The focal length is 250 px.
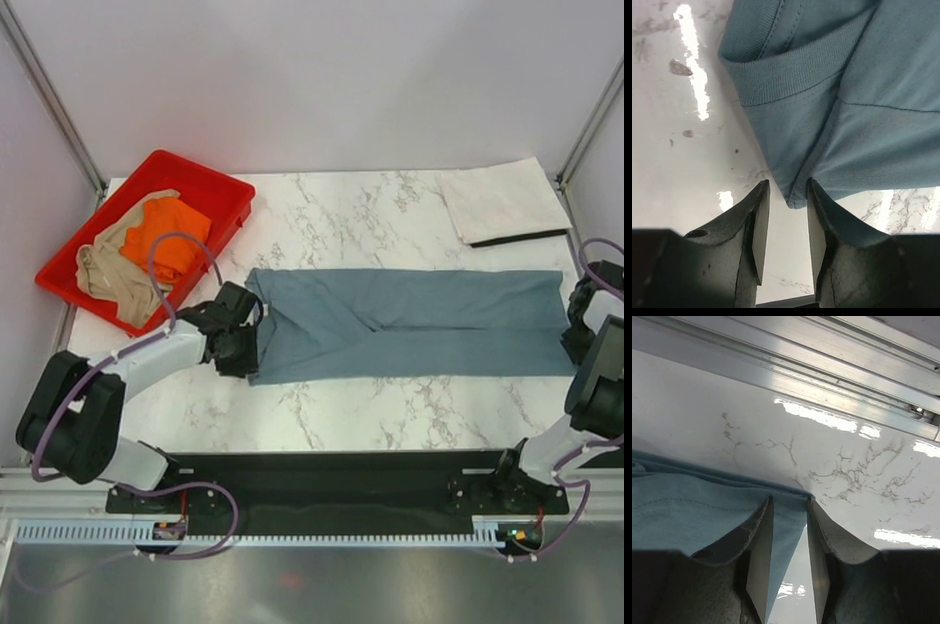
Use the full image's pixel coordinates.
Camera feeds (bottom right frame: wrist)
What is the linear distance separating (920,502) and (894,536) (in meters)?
0.03

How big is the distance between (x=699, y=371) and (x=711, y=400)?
15mm

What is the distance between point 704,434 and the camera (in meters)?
0.14

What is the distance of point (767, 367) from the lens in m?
0.14

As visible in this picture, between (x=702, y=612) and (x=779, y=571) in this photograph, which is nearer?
(x=702, y=612)

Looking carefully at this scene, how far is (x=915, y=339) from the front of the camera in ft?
0.49

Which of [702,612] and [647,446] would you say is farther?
[647,446]

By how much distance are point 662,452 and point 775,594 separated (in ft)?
0.41

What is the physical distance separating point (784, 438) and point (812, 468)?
2.7 cm

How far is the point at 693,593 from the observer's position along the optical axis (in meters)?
0.04

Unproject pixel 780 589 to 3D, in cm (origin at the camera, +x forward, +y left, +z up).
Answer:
(18.5, 0.4, -8.9)

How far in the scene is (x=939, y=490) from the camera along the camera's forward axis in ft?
0.59

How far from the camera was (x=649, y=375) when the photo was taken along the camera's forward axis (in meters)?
0.13

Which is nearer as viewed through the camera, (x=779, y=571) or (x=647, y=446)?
(x=647, y=446)

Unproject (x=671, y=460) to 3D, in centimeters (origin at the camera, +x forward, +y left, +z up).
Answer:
(14.2, 6.4, 0.5)

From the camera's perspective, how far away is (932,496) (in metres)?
0.18

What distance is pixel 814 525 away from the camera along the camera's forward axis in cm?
10.7
